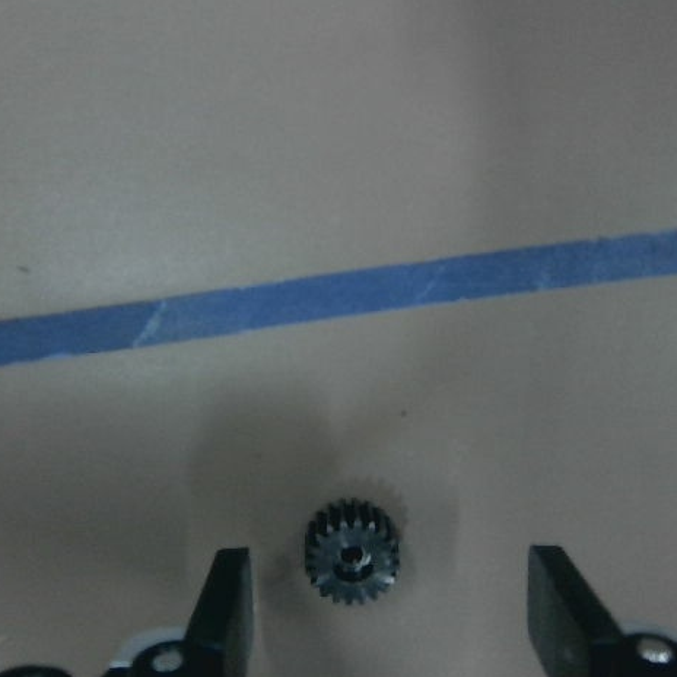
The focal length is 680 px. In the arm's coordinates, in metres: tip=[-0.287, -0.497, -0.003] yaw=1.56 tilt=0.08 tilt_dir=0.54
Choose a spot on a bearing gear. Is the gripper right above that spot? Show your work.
Bearing gear: pixel (352, 542)
Going straight down, the gripper lands at: (387, 579)
Gap right in the image ≈ -0.008 m
Gap up in the image ≈ 0.011 m
Image right, in the arm's axes = (cos(yaw), sin(yaw)) = (cos(1.56), sin(1.56)) = (0.011, 1.000)
Image up, in the arm's axes = (-sin(yaw), cos(yaw)) = (-1.000, 0.011)
Move = gap right × image right + gap up × image up = -0.008 × (0.011, 1.000) + 0.011 × (-1.000, 0.011) = (-0.011, -0.008) m
Target = tip + move = (-0.287, -0.497) + (-0.011, -0.008) = (-0.298, -0.505) m
Distance to move = √((-0.011)² + (-0.008)²) = 0.014 m
Lined up (within 0.02 m)? 0.014 < 0.02, so yes
